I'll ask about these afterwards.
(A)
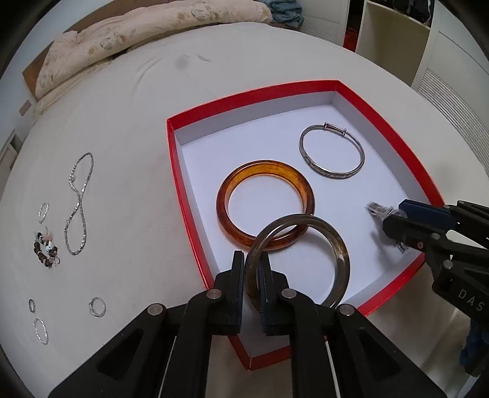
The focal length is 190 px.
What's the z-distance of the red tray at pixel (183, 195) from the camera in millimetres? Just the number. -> 121
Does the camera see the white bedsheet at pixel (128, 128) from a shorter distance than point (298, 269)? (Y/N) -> N
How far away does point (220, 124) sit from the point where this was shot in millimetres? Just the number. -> 169
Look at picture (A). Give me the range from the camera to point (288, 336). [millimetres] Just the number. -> 97
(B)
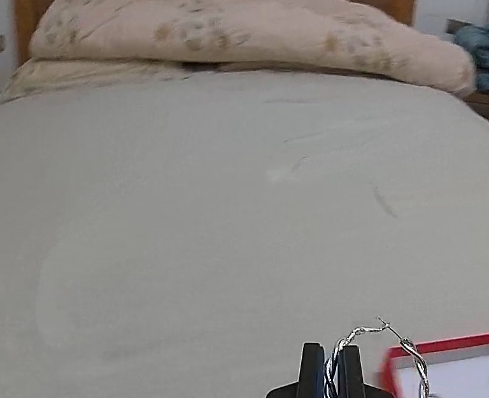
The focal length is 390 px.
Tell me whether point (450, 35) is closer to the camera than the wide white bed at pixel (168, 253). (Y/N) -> N
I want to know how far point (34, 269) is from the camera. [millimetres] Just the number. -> 469
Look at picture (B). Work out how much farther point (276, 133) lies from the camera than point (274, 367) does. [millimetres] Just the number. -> 461
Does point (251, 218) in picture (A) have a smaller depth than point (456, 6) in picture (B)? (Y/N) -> Y
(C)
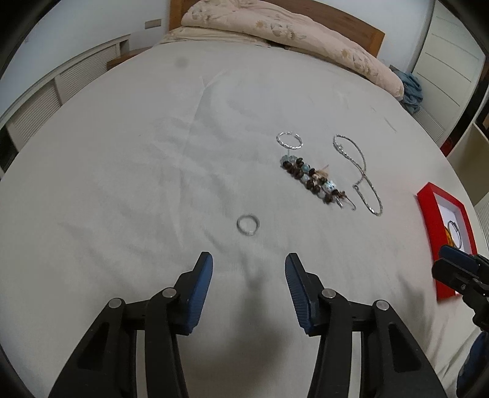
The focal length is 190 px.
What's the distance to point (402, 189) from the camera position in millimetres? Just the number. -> 239
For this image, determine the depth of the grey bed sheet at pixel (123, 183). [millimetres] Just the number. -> 174
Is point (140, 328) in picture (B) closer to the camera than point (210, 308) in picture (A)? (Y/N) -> N
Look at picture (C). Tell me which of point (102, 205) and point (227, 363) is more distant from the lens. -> point (102, 205)
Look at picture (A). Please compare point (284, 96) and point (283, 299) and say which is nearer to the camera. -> point (283, 299)
